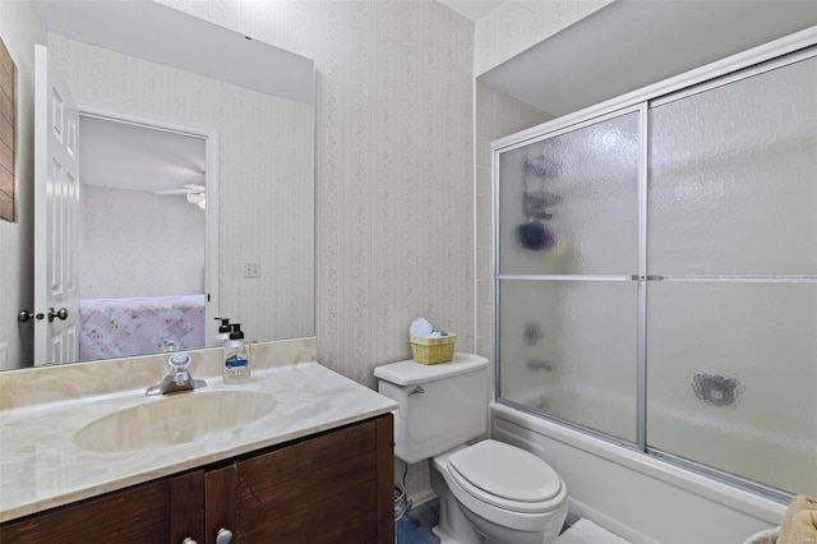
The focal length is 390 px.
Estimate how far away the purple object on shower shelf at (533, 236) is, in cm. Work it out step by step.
Endpoints: (516, 236), (555, 236)
Physical span ~ 20.9 cm
Apparent span = 555 - 516 = 39 px
Depth = focal length * physical span / apparent span = 390 * 20.9 / 39 = 209.0 cm
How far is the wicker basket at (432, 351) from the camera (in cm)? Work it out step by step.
Endpoints: (410, 351), (455, 348)
Physical span ~ 19.5 cm
Apparent span = sqrt((455 - 410)**2 + (351 - 348)**2) = 45 px
Depth = focal length * physical span / apparent span = 390 * 19.5 / 45 = 169.0 cm
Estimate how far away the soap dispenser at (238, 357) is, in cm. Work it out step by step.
Endpoints: (237, 323), (236, 382)
Physical span ~ 18.9 cm
Apparent span = sqrt((237 - 236)**2 + (382 - 323)**2) = 59 px
Depth = focal length * physical span / apparent span = 390 * 18.9 / 59 = 124.9 cm
